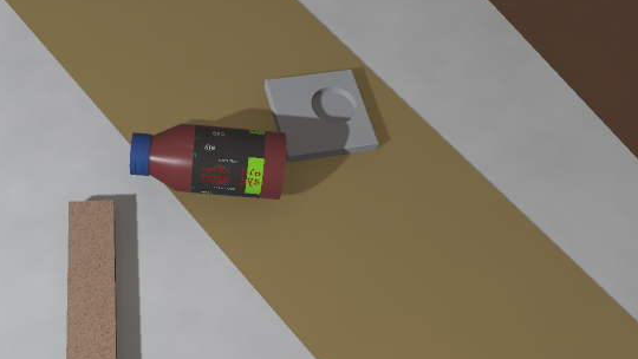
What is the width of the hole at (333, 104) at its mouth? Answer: 0.04 meters
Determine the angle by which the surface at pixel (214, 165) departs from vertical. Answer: 48°
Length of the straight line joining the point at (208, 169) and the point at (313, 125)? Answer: 0.11 meters
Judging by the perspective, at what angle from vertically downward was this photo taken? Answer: 34°
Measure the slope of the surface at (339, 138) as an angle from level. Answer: 0°
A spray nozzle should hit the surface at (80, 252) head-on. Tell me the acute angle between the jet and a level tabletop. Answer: 90°
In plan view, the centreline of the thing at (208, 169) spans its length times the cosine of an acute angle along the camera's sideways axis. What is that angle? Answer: 0°
